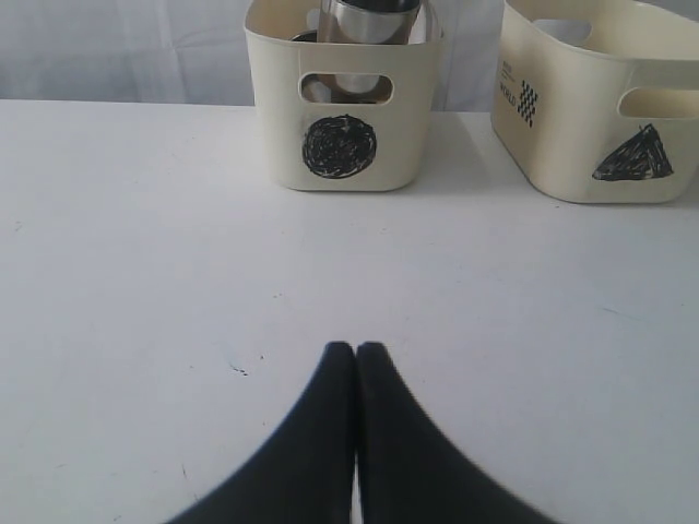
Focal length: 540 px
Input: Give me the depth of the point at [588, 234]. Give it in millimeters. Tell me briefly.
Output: The distance from the camera to the point at [588, 234] is 476 mm.
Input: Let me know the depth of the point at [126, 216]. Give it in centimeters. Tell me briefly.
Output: From the lens, the point at [126, 216] is about 47 cm away.
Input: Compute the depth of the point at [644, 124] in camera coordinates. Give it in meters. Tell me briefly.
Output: The point at [644, 124] has a depth from the camera of 0.45 m.
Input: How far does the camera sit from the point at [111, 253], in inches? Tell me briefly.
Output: The camera sees the point at [111, 253] at a depth of 17 in.
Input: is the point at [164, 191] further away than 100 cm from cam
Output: No.
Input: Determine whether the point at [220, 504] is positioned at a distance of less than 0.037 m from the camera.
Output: No.
